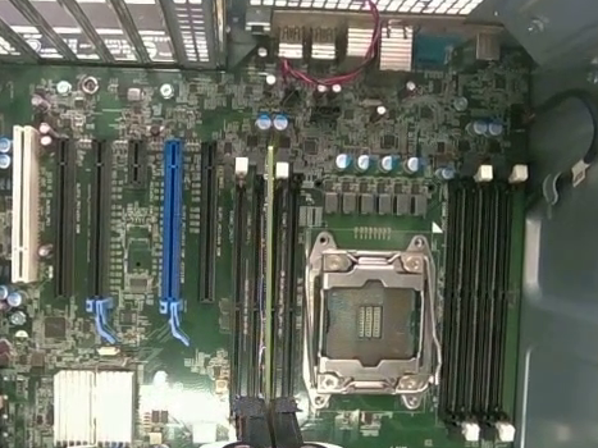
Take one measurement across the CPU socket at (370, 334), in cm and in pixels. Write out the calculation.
Physical size ≈ 8.3 cm
Edge pixels: (370, 251), (370, 393)
Apparent size = 393 - 251 = 142 px
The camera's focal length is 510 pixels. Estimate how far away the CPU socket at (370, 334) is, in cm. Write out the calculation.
Distance = focal length · physical size / apparent size = 510 · 8.3 / 142 = 29.8 cm
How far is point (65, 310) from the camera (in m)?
0.293
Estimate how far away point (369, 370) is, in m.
0.295
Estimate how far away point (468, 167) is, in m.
0.284
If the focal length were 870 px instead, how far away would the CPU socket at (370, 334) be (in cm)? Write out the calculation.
Distance = focal length · physical size / apparent size = 870 · 8.3 / 142 = 50.9 cm
